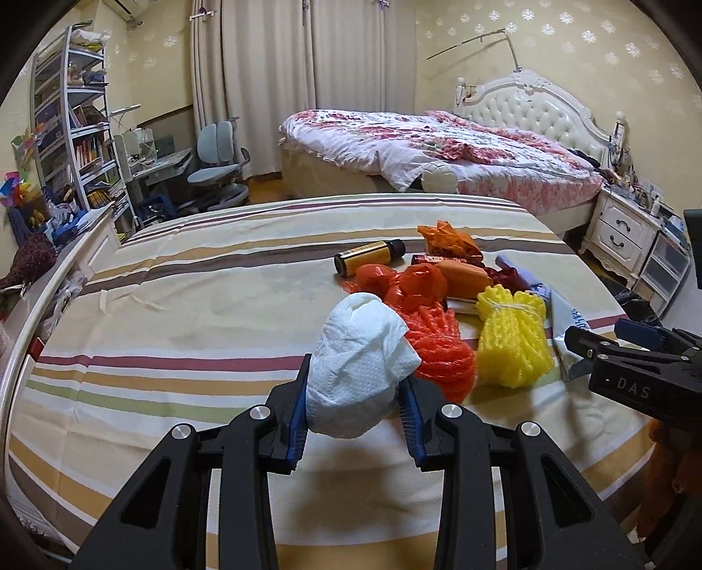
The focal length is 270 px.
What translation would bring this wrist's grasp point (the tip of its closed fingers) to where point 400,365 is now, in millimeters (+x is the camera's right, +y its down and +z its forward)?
(16, -10, -39)

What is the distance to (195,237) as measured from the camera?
1.127 ft

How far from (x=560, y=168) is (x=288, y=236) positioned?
4.540ft

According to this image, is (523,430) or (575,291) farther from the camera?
(575,291)

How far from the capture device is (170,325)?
0.210m

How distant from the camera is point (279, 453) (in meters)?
0.063

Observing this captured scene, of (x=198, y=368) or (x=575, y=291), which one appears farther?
(x=575, y=291)

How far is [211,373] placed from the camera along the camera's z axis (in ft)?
0.569

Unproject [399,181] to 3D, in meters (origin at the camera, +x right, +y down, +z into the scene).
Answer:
(0.120, -0.301, 0.661)

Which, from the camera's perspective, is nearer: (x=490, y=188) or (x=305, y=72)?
(x=490, y=188)

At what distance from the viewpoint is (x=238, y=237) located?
33.1cm

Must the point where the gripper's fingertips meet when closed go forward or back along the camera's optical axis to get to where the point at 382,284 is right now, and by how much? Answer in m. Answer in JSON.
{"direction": "forward", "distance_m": 0.073}

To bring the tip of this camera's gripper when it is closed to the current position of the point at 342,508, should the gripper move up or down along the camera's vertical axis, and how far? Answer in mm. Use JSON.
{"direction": "down", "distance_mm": 77}

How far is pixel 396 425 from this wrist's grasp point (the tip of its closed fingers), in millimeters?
52

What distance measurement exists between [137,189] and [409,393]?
2.158 m

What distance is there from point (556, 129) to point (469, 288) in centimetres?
247.2

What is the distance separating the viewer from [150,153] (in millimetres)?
1720

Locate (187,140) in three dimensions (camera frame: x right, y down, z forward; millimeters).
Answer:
(-1665, -1533, 1969)

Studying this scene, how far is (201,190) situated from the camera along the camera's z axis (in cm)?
221.3

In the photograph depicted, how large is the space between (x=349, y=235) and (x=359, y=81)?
2.990m

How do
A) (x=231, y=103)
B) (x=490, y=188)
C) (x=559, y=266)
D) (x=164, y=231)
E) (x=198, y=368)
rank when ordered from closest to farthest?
(x=198, y=368) → (x=559, y=266) → (x=164, y=231) → (x=490, y=188) → (x=231, y=103)

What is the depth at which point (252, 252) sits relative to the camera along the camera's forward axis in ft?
0.980

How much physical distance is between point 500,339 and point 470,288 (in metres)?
0.071

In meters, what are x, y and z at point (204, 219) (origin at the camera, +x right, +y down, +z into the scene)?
(-0.255, -0.128, 0.394)

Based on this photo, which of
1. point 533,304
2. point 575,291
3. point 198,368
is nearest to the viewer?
point 533,304

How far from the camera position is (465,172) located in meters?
0.665

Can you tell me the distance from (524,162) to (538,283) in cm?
94.3
